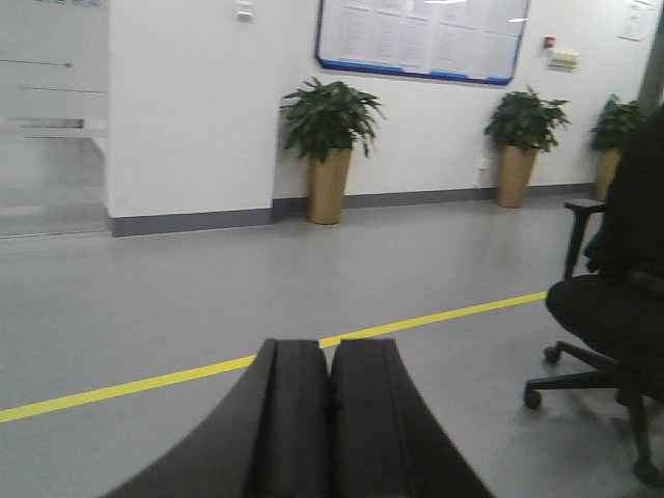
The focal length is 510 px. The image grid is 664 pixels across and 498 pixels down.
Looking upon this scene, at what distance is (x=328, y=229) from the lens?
3.32m

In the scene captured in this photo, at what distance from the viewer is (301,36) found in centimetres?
331.1

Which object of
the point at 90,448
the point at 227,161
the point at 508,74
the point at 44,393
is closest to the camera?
the point at 90,448

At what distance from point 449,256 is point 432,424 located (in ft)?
10.05

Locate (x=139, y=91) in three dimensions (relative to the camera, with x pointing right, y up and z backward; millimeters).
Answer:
(-989, 727, -2733)

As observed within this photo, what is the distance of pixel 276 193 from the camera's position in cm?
347.6

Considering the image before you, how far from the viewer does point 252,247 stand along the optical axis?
288.4 centimetres

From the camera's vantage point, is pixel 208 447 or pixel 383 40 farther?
pixel 383 40

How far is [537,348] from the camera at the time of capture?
2.12m

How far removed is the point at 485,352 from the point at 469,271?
87.6 cm

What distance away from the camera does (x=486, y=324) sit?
2275 millimetres

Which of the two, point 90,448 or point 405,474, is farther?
point 90,448

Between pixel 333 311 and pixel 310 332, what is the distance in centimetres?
22.3

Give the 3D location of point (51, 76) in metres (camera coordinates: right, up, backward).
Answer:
(-1.367, 0.757, -2.556)

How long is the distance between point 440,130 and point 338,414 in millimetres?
4181

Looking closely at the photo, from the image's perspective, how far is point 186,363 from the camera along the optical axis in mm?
1757

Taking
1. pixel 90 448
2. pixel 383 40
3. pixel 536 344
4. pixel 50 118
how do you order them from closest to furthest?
1. pixel 90 448
2. pixel 536 344
3. pixel 50 118
4. pixel 383 40

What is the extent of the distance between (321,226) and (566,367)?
176.4 centimetres

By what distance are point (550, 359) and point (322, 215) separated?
179.0cm

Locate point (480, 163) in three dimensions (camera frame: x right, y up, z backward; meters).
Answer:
(1.345, 0.551, -4.396)

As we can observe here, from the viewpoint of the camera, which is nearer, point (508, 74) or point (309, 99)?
point (309, 99)

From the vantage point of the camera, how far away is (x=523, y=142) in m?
4.25

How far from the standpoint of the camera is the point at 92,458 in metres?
1.32
